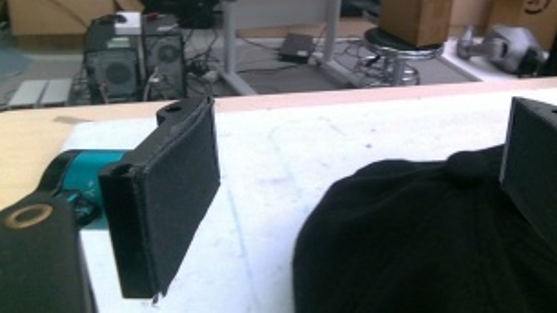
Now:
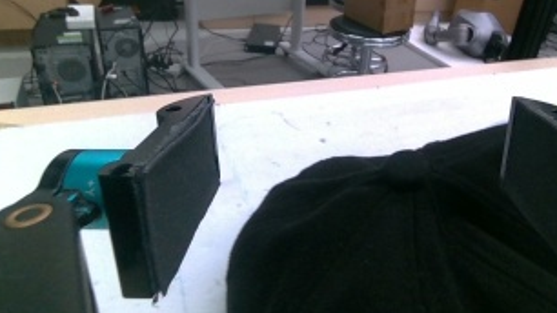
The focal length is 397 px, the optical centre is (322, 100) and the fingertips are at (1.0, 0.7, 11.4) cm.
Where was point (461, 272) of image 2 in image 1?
[515, 260]
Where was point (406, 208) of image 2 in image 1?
[467, 202]
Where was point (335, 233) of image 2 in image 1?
[403, 222]
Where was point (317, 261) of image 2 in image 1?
[387, 245]
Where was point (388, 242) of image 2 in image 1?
[453, 231]
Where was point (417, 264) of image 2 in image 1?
[479, 250]
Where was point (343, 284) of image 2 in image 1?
[412, 265]
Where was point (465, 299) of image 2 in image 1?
[522, 285]
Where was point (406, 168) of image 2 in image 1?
[467, 166]
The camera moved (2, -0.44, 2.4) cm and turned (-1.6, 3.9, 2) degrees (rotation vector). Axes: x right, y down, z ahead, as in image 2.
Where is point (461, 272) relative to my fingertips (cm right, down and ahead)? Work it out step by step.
In image 1: (515, 260)
Lens distortion: small
Without the rotation = (515, 260) rotated by (1.6, -3.9, -2) degrees = (486, 237)
Parallax in y = 237 − 272 = -35 px
Pixels from centre = 237 − 100 = 137 px
Depth = (focal length × move down − pixels from centre × move ahead) ÷ parallax = (397 × (-0.44) − 137 × 2.4) ÷ (-35) = (-174.68 − 328.8) ÷ (-35) = -503.48 ÷ (-35) = 14.4 cm
Right of the camera = (x − centre x) × depth ÷ focal length = (461 − 322) × 14.4 ÷ 397 = 5.0 cm
Down from the camera = (y − centre y) × depth ÷ focal length = (272 − 100) × 14.4 ÷ 397 = 6.2 cm
From the fingertips = (right, down, depth) − fingertips = (5.0, 6.2, 14.4) − (1.0, 0.7, 11.4) = (4.0, 5.5, 3.0) cm
Between the fingers? no
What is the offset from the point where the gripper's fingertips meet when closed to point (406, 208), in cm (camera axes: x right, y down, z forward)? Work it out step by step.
In image 1: (467, 202)
Lens distortion: small
Without the rotation = (467, 202) rotated by (1.6, -3.9, -2) degrees = (439, 184)
Parallax in x = 439 − 406 = 33 px
Pixels from centre = 439 − 322 = 117 px
Depth = (focal length × move right − pixels from centre × move ahead) ÷ parallax = (397 × 2 − 117 × 2.4) ÷ 33 = (794 − 280.8) ÷ 33 = 513.2 ÷ 33 = 15.6 cm
Right of the camera = (x − centre x) × depth ÷ focal length = (406 − 322) × 15.6 ÷ 397 = 3.3 cm
Down from the camera = (y − centre y) × depth ÷ focal length = (208 − 100) × 15.6 ÷ 397 = 4.2 cm
From the fingertips = (right, down, depth) − fingertips = (3.3, 4.2, 15.6) − (1.0, 0.7, 11.4) = (2.3, 3.5, 4.2) cm
Between the fingers? no
